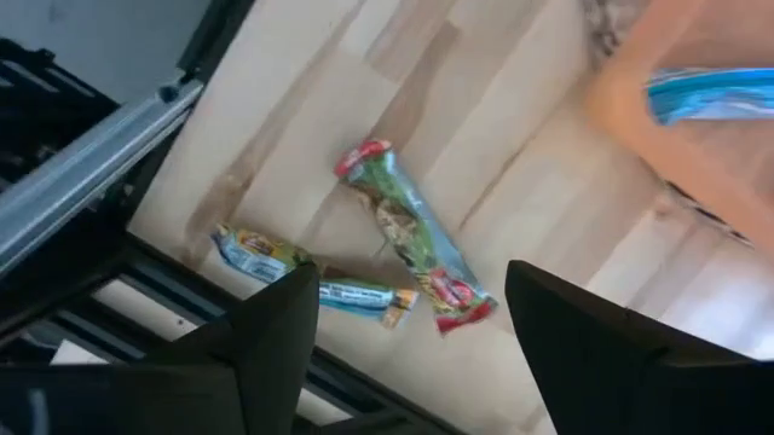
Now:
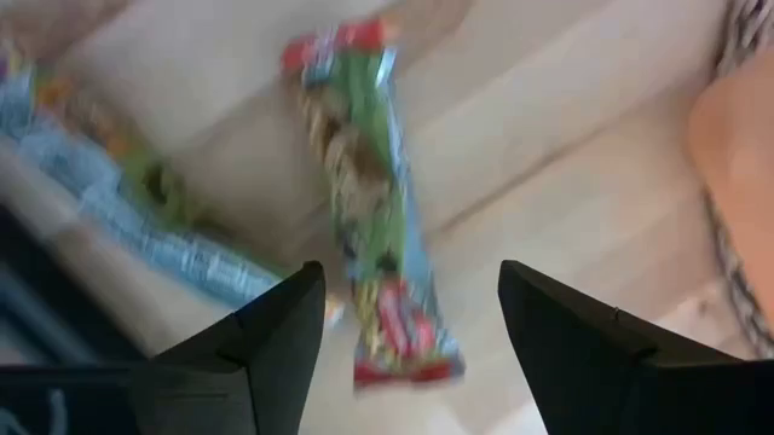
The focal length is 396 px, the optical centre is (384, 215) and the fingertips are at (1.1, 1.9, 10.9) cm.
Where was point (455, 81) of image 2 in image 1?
[433, 144]
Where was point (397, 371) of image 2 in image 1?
[460, 316]
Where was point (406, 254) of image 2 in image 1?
[439, 252]
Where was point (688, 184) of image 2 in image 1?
[611, 140]
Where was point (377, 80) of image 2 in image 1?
[388, 169]
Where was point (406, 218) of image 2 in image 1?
[431, 232]
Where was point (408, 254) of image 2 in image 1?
[440, 251]
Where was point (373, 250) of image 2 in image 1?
[420, 258]
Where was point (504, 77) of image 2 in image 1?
[461, 129]
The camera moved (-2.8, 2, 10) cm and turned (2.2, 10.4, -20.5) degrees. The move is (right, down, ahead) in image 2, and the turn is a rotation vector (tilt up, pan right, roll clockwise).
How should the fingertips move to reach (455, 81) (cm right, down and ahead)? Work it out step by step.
Match in image 1: (433, 144)
Lens distortion: small
Without the rotation = (433, 144) rotated by (-2.2, -10.4, 20.5) degrees = (381, 169)
Parallax in y = 169 - 81 = 88 px
Pixels from centre = 169 - 215 = -46 px
Depth = (focal length × move down - pixels from centre × move ahead) / parallax = (396 × 2 - (-46) × 10) / 88 = (792 - (-460)) / 88 = 1252 / 88 = 14.2 cm
Right of the camera = (x - centre x) × depth / focal length = (455 - 384) × 14.2 / 396 = 2.5 cm
Down from the camera = (y - centre y) × depth / focal length = (81 - 215) × 14.2 / 396 = -4.8 cm
Offset = (right, down, depth) - fingertips = (2.5, -4.8, 14.2) - (1.1, 1.9, 10.9) = (1.4, -6.7, 3.3) cm
Is that point where the fingertips would close? no
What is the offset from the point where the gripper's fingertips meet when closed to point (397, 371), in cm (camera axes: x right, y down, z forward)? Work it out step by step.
Match in image 1: (460, 316)
Lens distortion: small
Without the rotation = (460, 316) rotated by (-2.2, -10.4, 20.5) degrees = (346, 339)
Parallax in x = 346 - 397 = -51 px
Pixels from centre = 346 - 384 = -38 px
Depth = (focal length × move right - pixels from centre × move ahead) / parallax = (396 × (-2.8) - (-38) × 10) / (-51) = (-1108.8 - (-380)) / (-51) = -728.8 / (-51) = 14.3 cm
Right of the camera = (x - centre x) × depth / focal length = (397 - 384) × 14.3 / 396 = 0.5 cm
Down from the camera = (y - centre y) × depth / focal length = (371 - 215) × 14.3 / 396 = 5.6 cm
Offset = (right, down, depth) - fingertips = (0.5, 5.6, 14.3) - (1.1, 1.9, 10.9) = (-0.6, 3.7, 3.4) cm
Is that point where the fingertips would close? no
